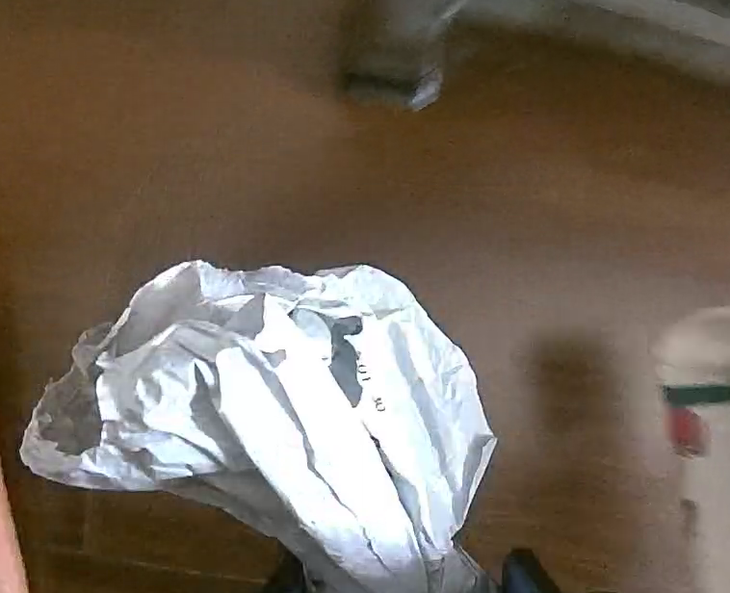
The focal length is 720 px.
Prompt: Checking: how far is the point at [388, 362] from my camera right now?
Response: 125mm

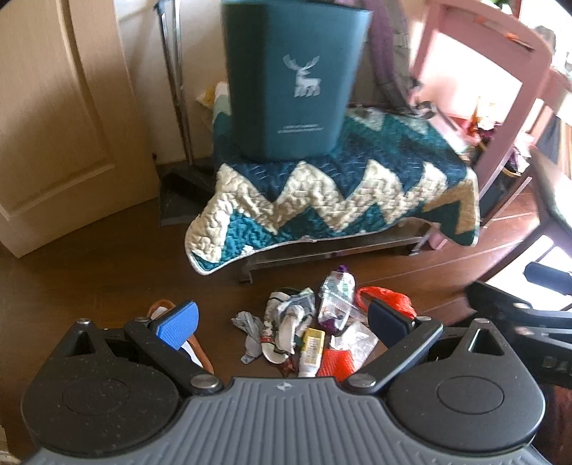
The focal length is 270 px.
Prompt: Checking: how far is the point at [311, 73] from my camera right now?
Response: 336mm

